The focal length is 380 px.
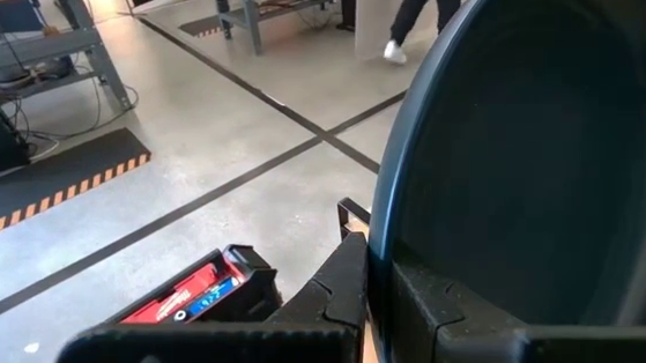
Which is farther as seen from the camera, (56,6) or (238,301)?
(56,6)

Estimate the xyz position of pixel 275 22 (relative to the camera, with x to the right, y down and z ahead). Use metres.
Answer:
(-0.494, -1.678, 3.988)

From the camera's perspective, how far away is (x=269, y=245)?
167.9 centimetres

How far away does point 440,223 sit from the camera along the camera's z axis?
0.422 feet

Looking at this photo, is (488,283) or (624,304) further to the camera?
(624,304)

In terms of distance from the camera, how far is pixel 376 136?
227.9 centimetres

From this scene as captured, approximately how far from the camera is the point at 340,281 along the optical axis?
0.242 ft

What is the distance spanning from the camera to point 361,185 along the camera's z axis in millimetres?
1944

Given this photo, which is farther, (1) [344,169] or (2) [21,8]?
(2) [21,8]

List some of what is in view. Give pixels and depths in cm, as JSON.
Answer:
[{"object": "red box", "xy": [190, 293], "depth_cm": 103.1}]

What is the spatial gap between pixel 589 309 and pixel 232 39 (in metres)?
3.96

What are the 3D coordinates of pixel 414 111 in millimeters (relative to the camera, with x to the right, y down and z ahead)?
(23, -17, 91)

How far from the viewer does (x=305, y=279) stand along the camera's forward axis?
1520 millimetres

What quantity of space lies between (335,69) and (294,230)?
5.760 feet

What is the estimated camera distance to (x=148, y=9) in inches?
186.79

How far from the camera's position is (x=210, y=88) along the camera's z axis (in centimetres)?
295.8

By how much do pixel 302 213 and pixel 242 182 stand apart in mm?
430

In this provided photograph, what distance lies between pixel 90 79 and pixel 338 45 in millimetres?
2049
